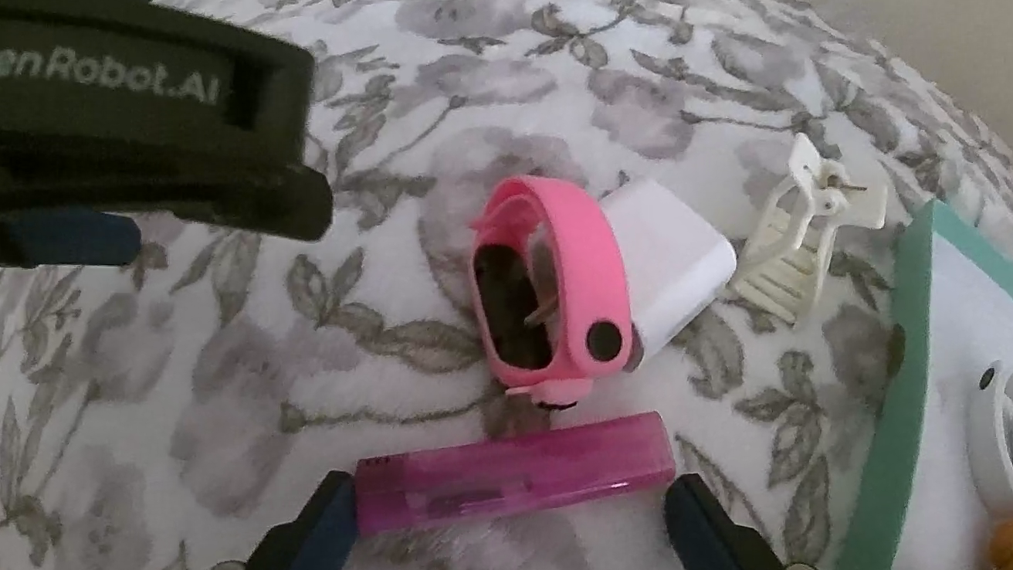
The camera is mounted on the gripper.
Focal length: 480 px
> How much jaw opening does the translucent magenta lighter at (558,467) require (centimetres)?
1.9 centimetres
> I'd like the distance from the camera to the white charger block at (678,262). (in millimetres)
118 millimetres
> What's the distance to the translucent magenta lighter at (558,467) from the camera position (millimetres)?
114 millimetres
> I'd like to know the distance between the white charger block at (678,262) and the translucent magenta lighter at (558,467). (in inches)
2.4 inches
